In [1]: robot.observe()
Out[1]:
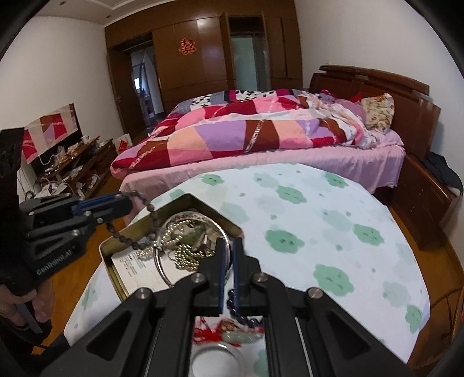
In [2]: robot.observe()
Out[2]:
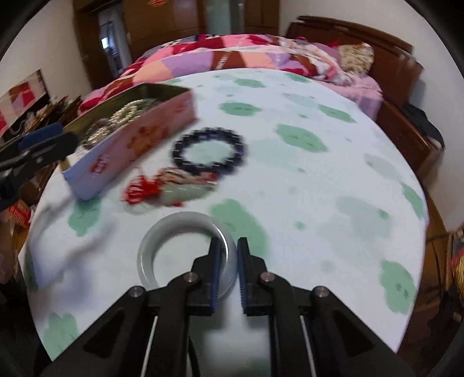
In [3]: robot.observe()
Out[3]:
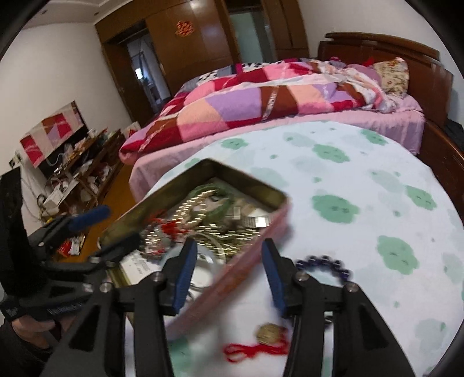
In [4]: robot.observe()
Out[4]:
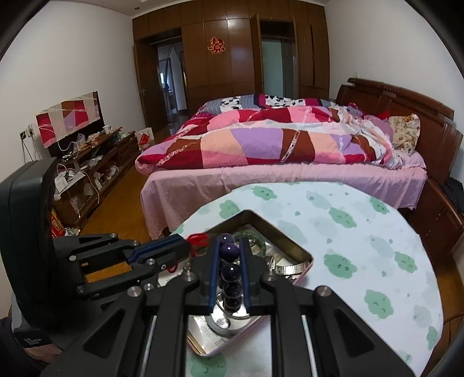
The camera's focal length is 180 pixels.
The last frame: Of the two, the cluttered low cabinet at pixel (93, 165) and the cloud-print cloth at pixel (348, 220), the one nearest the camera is the cloud-print cloth.
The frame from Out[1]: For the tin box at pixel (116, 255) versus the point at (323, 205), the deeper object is the point at (323, 205).
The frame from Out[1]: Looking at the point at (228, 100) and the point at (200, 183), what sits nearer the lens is the point at (200, 183).
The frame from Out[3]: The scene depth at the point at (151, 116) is 338.6 centimetres.
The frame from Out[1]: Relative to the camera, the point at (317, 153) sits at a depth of 83.1 centimetres.
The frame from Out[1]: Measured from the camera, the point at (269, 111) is 102.0 centimetres away.
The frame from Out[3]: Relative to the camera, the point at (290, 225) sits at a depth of 20.1 centimetres.
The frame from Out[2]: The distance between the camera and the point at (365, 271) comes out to 10.0 centimetres.
